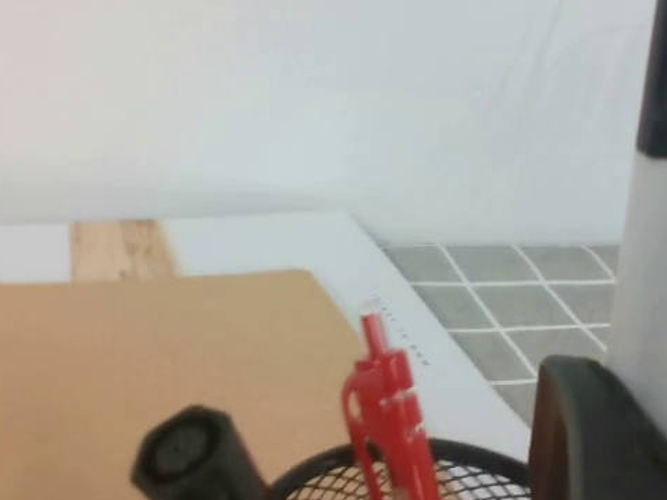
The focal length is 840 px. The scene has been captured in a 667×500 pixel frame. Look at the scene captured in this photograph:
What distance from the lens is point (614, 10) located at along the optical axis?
457 mm

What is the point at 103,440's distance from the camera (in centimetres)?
29.1

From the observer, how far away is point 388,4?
1.368 feet

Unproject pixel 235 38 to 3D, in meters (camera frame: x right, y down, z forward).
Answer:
(-0.047, -0.102, 0.404)

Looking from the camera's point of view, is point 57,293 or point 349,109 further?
point 349,109

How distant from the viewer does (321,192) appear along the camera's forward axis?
0.47m

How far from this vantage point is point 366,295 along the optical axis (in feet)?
1.43

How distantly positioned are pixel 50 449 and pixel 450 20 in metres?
0.28

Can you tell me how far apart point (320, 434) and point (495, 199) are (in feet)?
0.78

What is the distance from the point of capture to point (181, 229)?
0.46 metres

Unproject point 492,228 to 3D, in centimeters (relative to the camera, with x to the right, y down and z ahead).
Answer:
(9.9, -1.3, 52.3)

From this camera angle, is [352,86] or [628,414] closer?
[628,414]

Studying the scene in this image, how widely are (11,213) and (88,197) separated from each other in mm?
38

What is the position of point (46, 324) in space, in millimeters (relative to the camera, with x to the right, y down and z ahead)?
(-118, 31, 347)

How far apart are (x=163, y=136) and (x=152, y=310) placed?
0.328ft

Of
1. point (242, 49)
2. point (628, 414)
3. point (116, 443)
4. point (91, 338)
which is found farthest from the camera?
point (242, 49)

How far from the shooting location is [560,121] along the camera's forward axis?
0.49 meters

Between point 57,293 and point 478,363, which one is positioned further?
point 478,363

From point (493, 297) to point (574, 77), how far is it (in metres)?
0.13

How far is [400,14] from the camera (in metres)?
0.42

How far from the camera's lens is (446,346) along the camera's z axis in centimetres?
41.5

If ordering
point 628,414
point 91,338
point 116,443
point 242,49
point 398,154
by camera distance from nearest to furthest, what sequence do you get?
point 628,414
point 116,443
point 91,338
point 242,49
point 398,154

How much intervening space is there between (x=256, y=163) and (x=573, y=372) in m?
0.35
